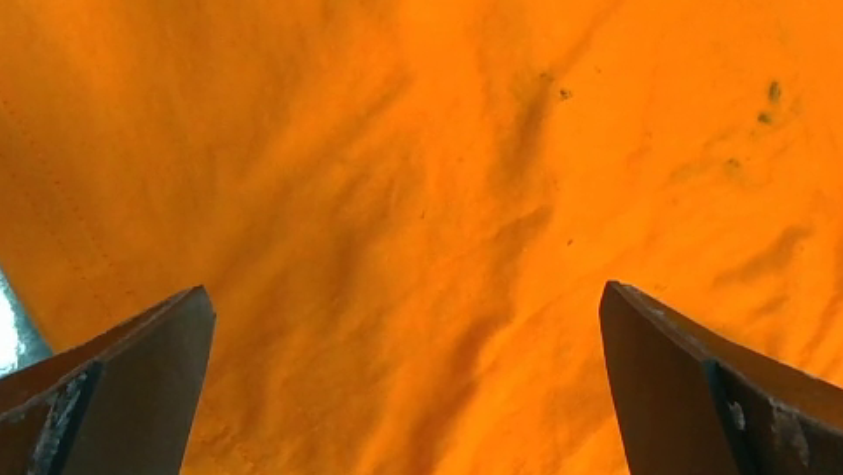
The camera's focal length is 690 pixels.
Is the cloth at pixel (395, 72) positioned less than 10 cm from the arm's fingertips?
yep
